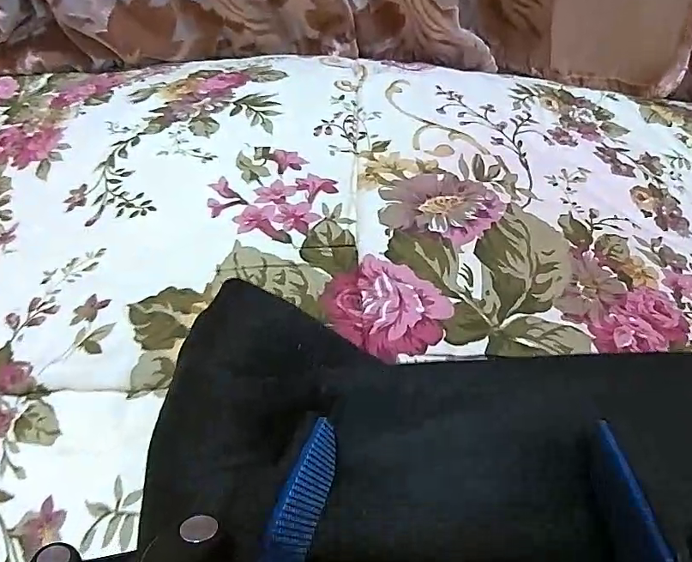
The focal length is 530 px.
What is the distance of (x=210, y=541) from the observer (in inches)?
2.96

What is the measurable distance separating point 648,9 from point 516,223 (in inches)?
8.94

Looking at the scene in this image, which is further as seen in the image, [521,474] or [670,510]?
[521,474]

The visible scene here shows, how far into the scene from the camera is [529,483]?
4.39 inches

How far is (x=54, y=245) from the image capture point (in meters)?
0.216

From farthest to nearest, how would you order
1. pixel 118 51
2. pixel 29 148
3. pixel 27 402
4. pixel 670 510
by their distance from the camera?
pixel 118 51 → pixel 29 148 → pixel 27 402 → pixel 670 510

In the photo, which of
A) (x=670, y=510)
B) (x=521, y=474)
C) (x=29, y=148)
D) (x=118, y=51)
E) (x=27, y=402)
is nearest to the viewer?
(x=670, y=510)

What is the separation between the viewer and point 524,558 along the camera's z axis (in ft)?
0.320

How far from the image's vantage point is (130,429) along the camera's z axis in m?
0.154

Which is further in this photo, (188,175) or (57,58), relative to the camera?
(57,58)

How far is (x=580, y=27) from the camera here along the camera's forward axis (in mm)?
334

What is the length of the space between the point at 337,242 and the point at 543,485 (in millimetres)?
136

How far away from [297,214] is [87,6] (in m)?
0.266

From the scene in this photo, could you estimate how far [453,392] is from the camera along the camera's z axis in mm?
135

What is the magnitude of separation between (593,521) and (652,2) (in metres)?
0.358

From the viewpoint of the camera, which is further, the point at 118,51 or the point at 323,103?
the point at 118,51

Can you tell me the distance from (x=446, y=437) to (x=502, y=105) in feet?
0.823

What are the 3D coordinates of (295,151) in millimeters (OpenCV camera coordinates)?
(-28, -67, 271)

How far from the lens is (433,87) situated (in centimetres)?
32.4

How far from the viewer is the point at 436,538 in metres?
0.106

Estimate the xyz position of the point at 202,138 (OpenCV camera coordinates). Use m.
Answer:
(-0.080, -0.076, 0.274)

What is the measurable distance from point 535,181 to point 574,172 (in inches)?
1.21

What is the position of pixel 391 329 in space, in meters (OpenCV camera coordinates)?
(0.016, 0.017, 0.187)
